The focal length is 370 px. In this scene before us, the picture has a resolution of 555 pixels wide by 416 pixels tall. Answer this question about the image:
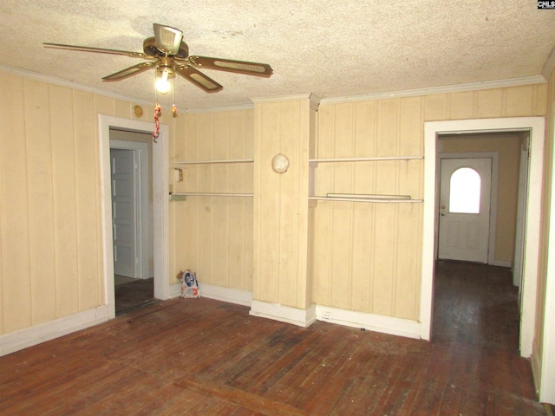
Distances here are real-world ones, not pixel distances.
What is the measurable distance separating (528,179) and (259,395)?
2.81m

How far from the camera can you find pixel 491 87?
3236 millimetres

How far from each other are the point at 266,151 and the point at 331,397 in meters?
2.49

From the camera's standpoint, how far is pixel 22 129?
126 inches

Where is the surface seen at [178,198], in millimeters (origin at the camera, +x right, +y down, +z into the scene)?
(-1274, -117, 4750)

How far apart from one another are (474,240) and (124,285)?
6.22 m

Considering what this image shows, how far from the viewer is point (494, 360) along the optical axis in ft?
10.5

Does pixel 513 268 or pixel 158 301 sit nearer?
pixel 158 301

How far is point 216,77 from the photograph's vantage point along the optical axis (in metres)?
3.27

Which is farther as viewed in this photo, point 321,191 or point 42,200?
point 321,191

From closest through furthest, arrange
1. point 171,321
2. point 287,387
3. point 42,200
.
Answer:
point 287,387, point 42,200, point 171,321

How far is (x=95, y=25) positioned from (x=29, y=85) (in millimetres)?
1477

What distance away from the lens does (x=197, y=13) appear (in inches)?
80.4

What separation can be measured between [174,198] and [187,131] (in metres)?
0.90

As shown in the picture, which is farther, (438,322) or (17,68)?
(438,322)

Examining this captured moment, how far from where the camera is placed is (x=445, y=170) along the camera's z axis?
721 cm

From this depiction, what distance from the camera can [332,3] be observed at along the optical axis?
6.29 feet

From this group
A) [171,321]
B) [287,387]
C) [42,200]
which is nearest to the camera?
[287,387]

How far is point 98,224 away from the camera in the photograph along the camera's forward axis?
152 inches

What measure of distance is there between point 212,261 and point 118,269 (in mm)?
2133

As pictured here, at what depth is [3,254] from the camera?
10.2 ft

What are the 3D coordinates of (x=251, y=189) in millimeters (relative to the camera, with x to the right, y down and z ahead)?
(-311, -226, 4496)

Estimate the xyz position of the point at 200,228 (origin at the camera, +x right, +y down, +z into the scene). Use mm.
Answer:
(-1009, 268, 4867)
